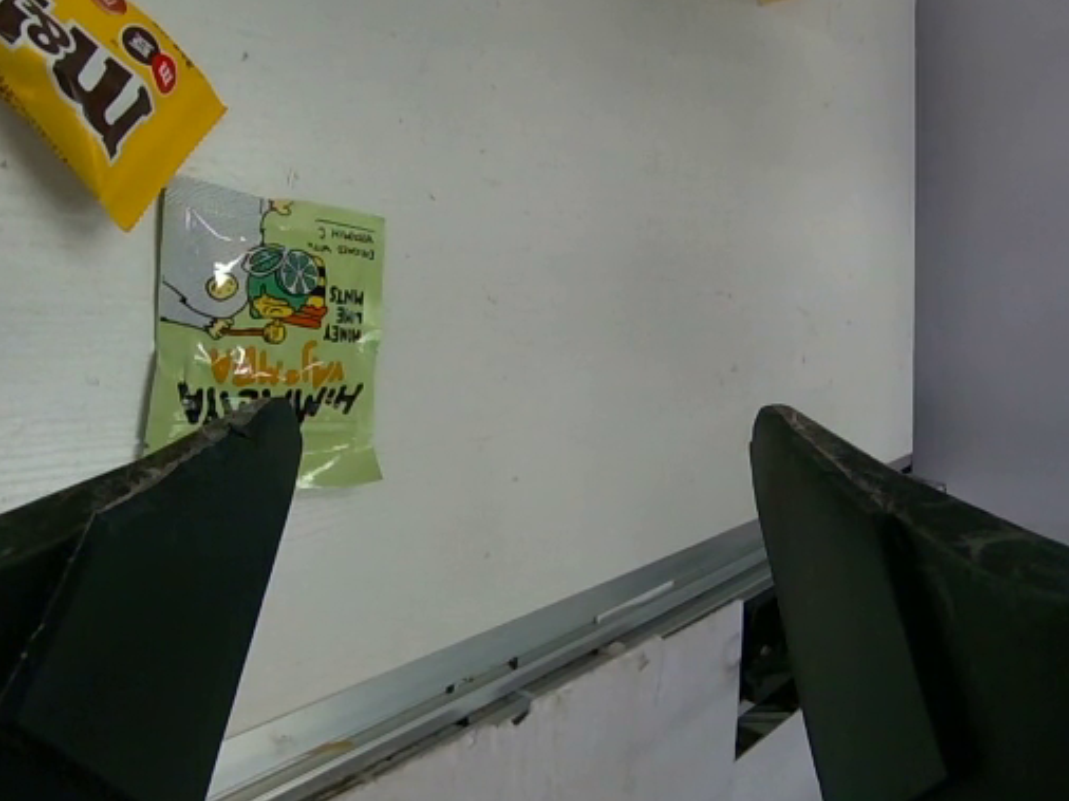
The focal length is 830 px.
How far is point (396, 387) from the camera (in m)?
0.347
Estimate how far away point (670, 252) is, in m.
0.489
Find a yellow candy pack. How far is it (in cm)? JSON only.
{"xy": [39, 13], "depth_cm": 22.3}
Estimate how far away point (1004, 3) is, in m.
0.767
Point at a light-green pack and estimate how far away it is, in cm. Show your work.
Pixel: (267, 366)
Edges: (155, 326), (378, 341)
Span in pixels = sqrt((378 - 155)^2 + (341 - 326)^2) = 224 px
Actual span ≈ 8.6 cm
Distance from the camera = focal length * actual span / span in pixels = 830 * 8.6 / 224 = 31.9 cm
